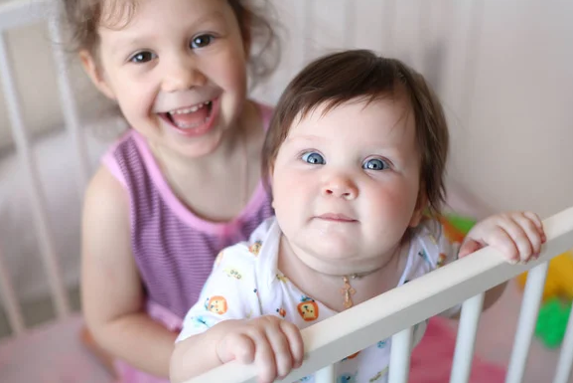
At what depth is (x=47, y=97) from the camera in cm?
162

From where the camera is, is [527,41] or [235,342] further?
[527,41]

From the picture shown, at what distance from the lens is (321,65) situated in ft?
2.36

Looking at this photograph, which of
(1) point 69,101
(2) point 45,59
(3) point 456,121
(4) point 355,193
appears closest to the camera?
(4) point 355,193

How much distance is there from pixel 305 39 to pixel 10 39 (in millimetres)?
726

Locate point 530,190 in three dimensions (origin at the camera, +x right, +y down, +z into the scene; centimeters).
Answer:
(43, 0, 130)

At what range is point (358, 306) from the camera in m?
0.54

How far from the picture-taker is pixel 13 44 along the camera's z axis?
161 centimetres

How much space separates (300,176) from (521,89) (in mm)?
725

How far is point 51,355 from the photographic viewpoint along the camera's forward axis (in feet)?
3.80

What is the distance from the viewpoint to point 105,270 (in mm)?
932

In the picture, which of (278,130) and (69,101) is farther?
(69,101)

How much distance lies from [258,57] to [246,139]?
19 cm

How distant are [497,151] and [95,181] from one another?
29.9 inches

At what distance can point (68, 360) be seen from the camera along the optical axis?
1152 mm

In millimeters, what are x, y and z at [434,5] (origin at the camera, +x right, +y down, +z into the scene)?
(269, -337, 1333)

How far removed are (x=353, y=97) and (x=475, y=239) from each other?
19 centimetres

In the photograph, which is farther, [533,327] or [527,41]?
[527,41]

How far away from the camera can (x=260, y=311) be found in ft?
2.30

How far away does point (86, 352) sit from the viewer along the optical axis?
3.83 feet

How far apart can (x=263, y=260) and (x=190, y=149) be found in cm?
19

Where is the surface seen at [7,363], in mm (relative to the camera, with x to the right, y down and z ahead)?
(-433, 266, 1142)

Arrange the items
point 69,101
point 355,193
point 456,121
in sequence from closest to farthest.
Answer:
1. point 355,193
2. point 69,101
3. point 456,121
